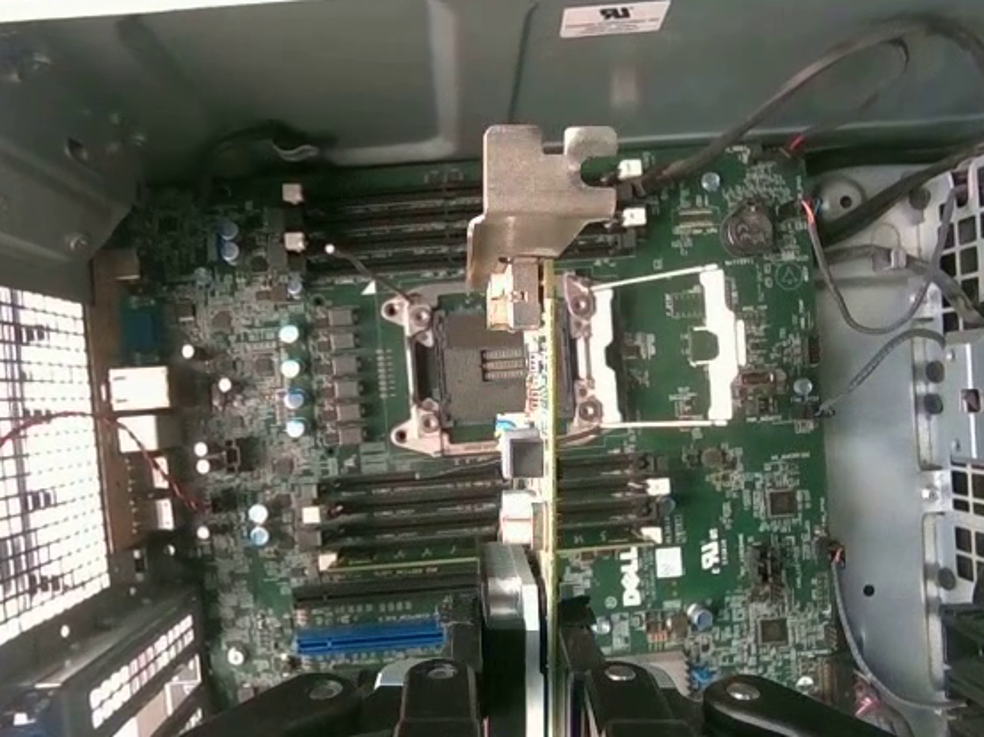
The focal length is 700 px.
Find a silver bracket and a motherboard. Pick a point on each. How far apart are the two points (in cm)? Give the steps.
Silver bracket: pixel (539, 203), depth ≈ 12.4 cm
Motherboard: pixel (352, 402), depth ≈ 30.9 cm
Gap in the image plane ≈ 7.4 cm
Depth gap = 30.9 − 12.4 = 18.5 cm
Total distance = √(gap in the image plane² + depth gap²) = √(7.4² + 18.5²) = 19.9 cm
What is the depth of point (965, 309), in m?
0.295
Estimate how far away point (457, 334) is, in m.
0.309
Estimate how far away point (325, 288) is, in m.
0.309
